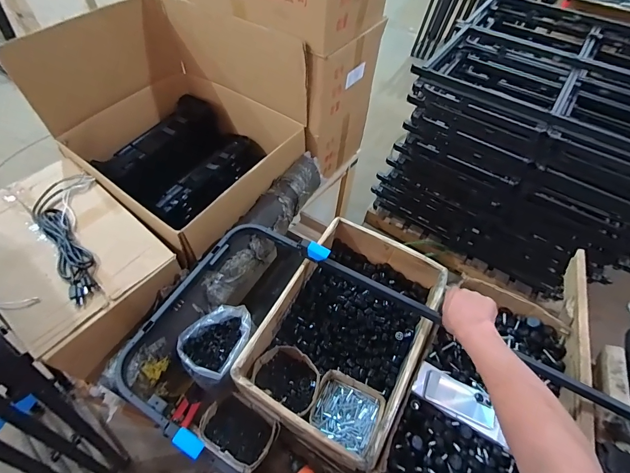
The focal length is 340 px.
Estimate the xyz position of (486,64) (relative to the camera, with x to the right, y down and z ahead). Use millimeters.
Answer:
(810, -813, 1611)

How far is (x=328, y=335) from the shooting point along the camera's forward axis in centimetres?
90.1

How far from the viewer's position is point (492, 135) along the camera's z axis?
4.211 feet

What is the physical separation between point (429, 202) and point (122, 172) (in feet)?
5.02

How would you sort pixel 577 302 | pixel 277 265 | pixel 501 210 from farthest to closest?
pixel 501 210 → pixel 277 265 → pixel 577 302

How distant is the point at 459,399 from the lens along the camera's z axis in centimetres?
80.0

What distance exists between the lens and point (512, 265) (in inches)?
72.33

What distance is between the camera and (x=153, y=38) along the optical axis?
1.10 meters

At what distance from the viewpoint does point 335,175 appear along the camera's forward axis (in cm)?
139.7

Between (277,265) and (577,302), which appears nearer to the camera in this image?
(577,302)

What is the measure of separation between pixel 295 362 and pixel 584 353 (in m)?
0.67

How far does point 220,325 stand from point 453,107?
1.17 metres

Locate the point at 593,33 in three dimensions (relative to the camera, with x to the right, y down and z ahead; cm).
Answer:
(125.2, -91.6, 155.2)

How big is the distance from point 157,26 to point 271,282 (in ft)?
3.01

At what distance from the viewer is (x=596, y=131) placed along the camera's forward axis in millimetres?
1220

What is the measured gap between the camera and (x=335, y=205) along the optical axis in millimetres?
1565

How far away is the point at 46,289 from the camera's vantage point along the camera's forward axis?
2.467ft

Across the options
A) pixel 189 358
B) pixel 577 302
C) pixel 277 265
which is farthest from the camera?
pixel 277 265

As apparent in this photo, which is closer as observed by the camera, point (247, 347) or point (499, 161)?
point (247, 347)

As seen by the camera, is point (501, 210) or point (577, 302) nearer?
point (577, 302)

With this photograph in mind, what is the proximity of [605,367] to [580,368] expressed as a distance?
0.13 meters

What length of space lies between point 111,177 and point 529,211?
1.96 meters

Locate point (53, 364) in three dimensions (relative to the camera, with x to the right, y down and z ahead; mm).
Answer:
(-544, 267, 683)
